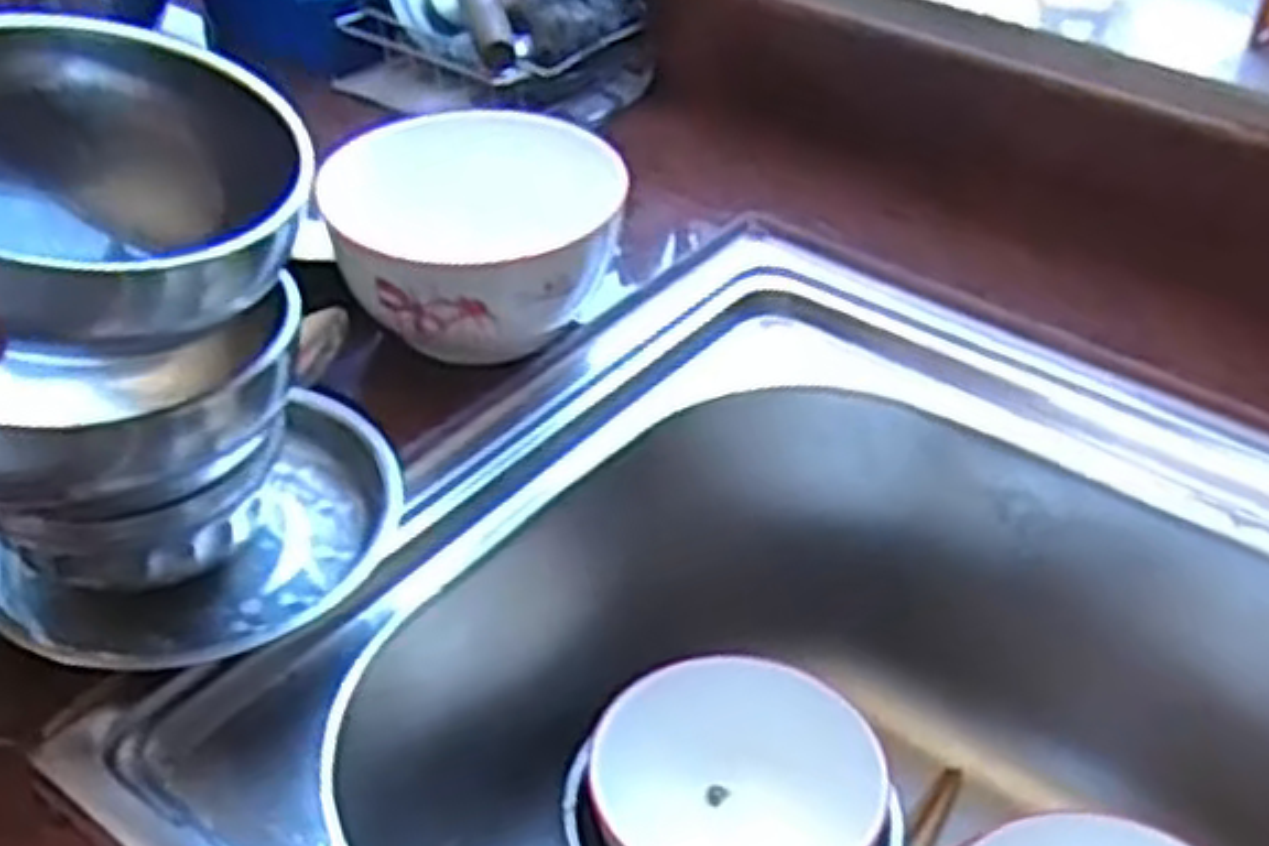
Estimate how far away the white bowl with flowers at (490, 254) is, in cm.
60.8
